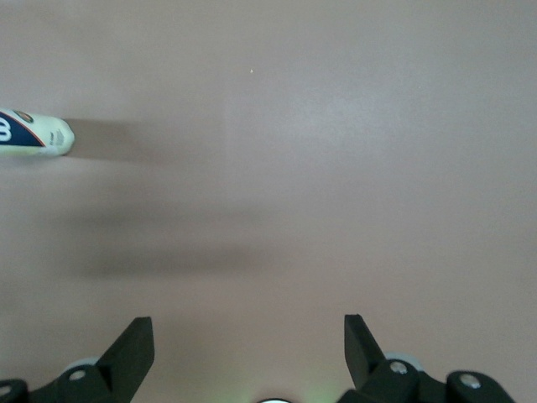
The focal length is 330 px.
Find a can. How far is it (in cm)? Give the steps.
Pixel: (36, 134)
Edge pixels: (37, 114), (37, 154)
Size in pixels = 154 - 114 = 40 px
Actual size ≈ 6.8 cm
Depth = focal length * actual size / size in pixels = 330 * 6.8 / 40 = 56.1 cm
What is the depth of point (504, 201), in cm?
63.0
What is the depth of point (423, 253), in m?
0.649
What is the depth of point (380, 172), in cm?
62.8
